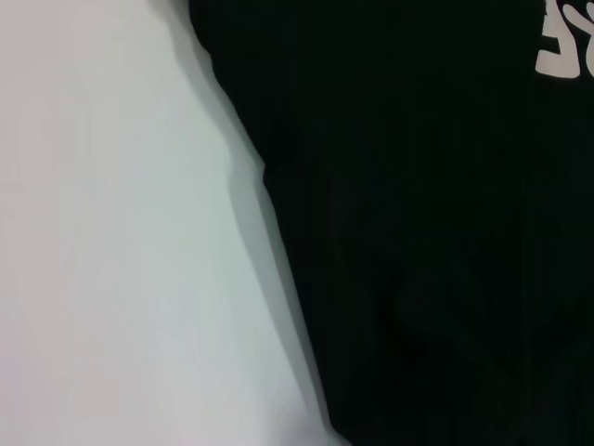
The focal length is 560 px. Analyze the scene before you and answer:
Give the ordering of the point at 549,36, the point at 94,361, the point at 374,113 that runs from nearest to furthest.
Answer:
the point at 94,361 → the point at 374,113 → the point at 549,36

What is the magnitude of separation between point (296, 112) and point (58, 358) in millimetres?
110

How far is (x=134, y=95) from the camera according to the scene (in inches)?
7.40

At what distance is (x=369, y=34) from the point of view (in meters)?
0.225

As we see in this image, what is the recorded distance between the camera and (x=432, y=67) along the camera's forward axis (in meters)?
0.236

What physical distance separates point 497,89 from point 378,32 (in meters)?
0.063

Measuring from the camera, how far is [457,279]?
0.208 m

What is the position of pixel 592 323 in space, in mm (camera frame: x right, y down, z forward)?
(126, 41, 239)

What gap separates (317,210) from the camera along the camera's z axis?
19.5cm

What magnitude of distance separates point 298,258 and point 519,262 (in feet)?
0.308

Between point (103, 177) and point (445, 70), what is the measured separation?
0.147 metres

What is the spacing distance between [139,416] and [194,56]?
12.1 centimetres

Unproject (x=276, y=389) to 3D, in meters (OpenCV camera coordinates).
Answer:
(-0.005, 0.053, 0.185)

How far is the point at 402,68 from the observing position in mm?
229

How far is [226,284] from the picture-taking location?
0.186 m

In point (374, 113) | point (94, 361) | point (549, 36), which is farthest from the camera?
point (549, 36)

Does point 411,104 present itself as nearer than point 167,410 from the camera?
No

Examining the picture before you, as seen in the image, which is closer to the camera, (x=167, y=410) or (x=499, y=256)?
(x=167, y=410)

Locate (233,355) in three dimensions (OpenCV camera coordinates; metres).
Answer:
(-0.018, 0.041, 0.181)

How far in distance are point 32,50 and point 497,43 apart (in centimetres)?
19.3

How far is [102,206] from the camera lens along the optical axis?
0.175 metres

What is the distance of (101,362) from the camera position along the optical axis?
0.164 metres

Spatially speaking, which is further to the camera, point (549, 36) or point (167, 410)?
point (549, 36)
